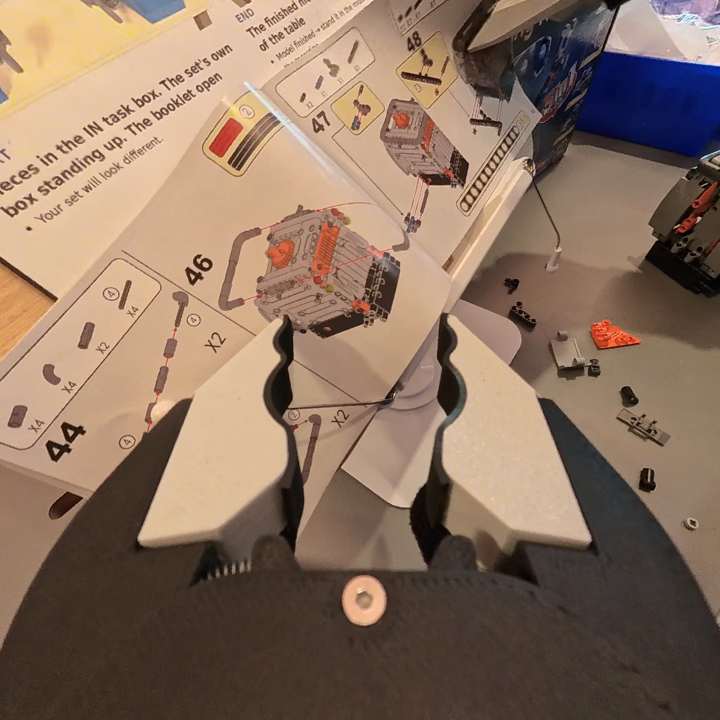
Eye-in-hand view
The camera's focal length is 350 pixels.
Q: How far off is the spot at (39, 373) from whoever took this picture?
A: Around 12.0 cm.
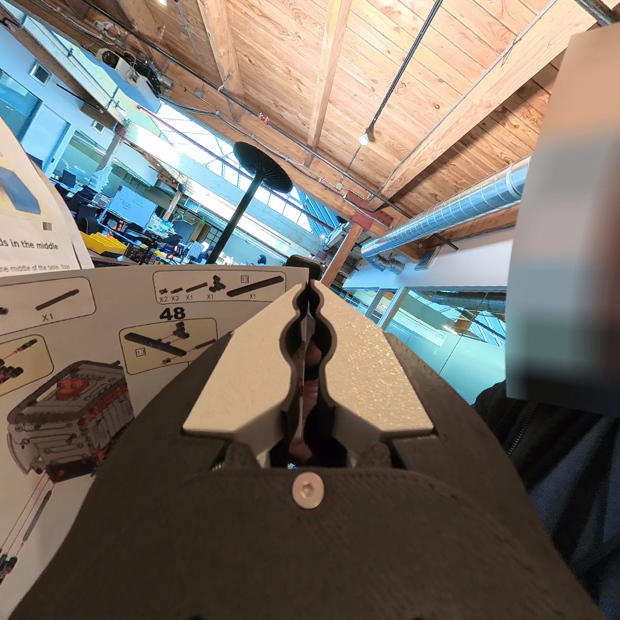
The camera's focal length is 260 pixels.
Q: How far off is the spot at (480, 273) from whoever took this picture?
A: Around 293.6 cm.
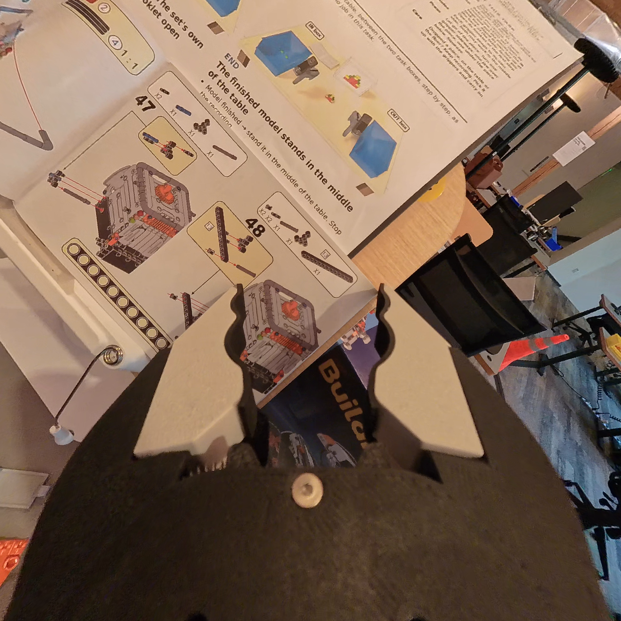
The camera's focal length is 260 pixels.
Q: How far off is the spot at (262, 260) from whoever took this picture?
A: Around 15.2 cm.
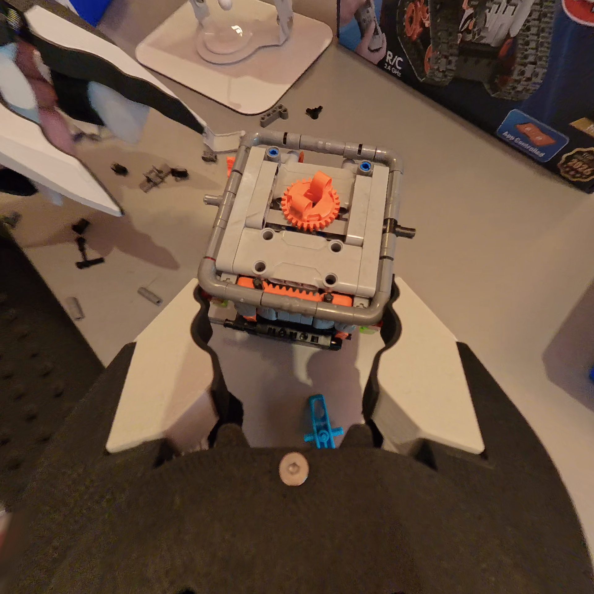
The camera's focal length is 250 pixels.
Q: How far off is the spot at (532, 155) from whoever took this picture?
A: Around 23.0 cm.
